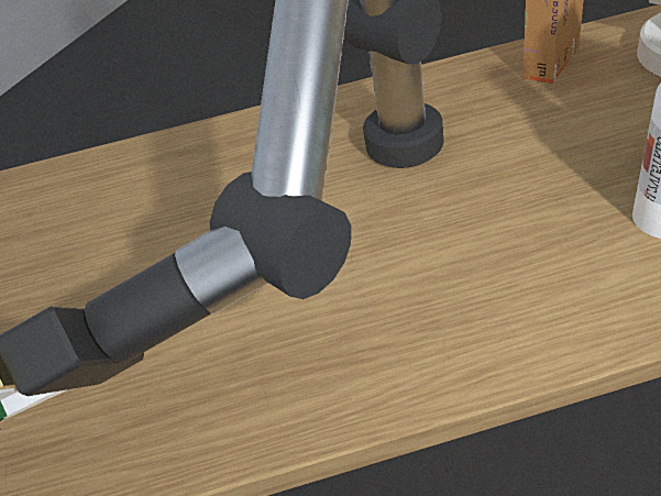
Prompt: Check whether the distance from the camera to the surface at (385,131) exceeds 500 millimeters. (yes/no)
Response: yes

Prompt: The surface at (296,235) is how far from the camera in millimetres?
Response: 443 millimeters

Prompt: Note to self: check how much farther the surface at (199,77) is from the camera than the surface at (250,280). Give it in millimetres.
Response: 1886 millimeters

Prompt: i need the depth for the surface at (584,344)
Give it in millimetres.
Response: 554 millimeters

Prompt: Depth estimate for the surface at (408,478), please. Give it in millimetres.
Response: 1197 millimeters

